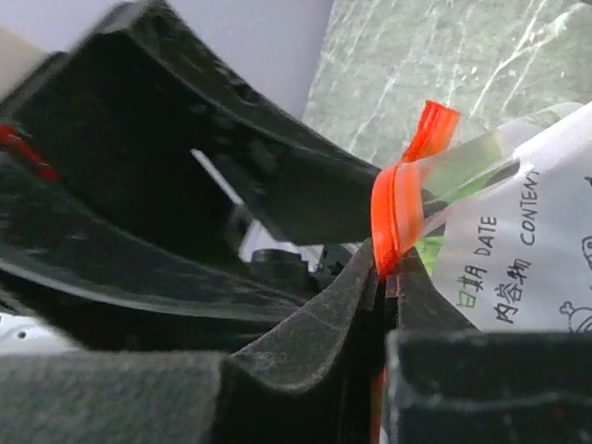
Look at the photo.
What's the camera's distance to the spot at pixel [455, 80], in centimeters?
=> 50.4
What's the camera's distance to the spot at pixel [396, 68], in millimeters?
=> 592
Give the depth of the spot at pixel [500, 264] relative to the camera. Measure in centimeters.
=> 15.0
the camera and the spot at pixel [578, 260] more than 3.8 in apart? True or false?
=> true
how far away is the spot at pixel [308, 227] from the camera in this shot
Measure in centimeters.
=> 21.6
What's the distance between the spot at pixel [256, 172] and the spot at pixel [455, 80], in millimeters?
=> 357
